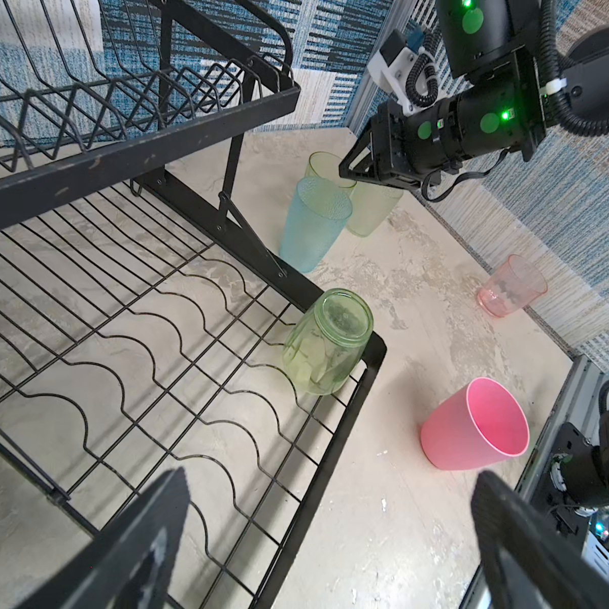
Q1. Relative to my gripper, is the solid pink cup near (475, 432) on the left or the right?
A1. right

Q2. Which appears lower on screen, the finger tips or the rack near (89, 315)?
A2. the finger tips

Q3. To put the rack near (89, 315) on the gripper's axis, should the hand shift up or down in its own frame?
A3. down

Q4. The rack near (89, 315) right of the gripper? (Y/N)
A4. N

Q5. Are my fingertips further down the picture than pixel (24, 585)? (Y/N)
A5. N

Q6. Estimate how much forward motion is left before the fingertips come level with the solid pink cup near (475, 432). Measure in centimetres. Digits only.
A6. 18.4

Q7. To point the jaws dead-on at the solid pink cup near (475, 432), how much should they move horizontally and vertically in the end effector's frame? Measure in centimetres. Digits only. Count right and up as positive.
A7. [15.1, -18.2]

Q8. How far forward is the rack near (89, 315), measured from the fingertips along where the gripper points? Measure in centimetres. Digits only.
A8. 23.6

